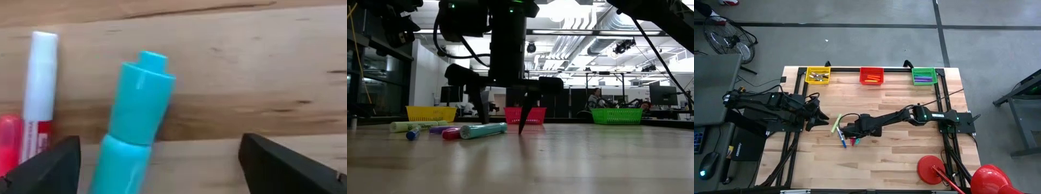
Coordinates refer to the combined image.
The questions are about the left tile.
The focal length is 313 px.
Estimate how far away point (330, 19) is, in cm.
10.6
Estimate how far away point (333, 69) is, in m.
0.108
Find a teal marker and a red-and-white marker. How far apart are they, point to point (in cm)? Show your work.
Teal marker: pixel (128, 180), depth ≈ 10.1 cm
Red-and-white marker: pixel (36, 103), depth ≈ 10.8 cm
Difference in the image plane ≈ 4.1 cm
Depth difference = 10.8 - 10.1 = 0.7 cm
Distance = √(difference in the image plane² + depth difference²) = √(4.1² + 0.7²) = 4.2 cm
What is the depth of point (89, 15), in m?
0.110
